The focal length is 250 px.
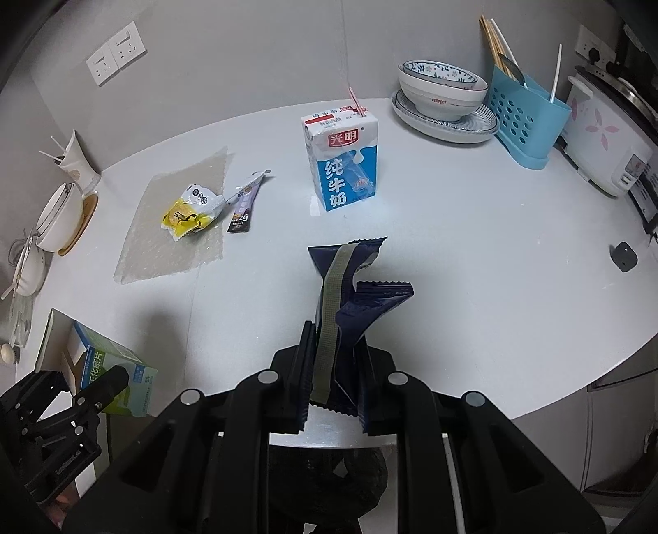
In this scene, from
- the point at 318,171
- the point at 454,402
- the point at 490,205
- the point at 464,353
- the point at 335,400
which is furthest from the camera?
the point at 490,205

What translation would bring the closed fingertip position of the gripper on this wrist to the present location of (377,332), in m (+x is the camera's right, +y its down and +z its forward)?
(0.037, 0.021, 0.090)

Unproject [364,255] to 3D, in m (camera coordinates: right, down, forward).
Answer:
(0.014, -0.006, 0.119)

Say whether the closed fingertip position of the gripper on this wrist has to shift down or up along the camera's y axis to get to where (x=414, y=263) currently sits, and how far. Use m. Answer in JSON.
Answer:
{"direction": "up", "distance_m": 0.041}

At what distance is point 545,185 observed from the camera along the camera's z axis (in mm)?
289

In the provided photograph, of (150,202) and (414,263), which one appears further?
(150,202)

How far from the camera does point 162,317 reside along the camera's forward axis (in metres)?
0.244

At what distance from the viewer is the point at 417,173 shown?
1.009ft

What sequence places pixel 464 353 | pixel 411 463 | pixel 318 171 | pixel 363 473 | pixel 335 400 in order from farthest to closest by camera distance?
pixel 363 473, pixel 318 171, pixel 464 353, pixel 335 400, pixel 411 463

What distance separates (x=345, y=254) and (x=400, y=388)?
68 millimetres

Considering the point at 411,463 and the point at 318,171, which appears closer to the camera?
the point at 411,463

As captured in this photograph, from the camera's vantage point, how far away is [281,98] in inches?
16.32

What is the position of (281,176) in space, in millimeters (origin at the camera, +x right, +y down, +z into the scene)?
(-74, -126, 327)

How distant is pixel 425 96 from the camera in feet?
0.968

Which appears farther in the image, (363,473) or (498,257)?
(363,473)

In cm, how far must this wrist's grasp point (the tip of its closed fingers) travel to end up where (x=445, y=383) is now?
13.1

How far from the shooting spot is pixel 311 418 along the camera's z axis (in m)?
0.189

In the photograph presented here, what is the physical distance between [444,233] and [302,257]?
0.158m

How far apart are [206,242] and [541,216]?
0.450 m

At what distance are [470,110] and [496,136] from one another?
0.098m

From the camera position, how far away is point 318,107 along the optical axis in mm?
417

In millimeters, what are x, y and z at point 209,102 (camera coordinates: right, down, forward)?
(-258, -343, 394)

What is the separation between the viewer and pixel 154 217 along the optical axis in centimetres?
32.3

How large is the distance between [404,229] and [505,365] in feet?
0.586

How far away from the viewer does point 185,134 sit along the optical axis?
0.444 meters

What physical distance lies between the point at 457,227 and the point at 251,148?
1.090 ft

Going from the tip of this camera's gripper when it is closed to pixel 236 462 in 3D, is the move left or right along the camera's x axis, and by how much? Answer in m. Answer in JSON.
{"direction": "left", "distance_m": 0.024}
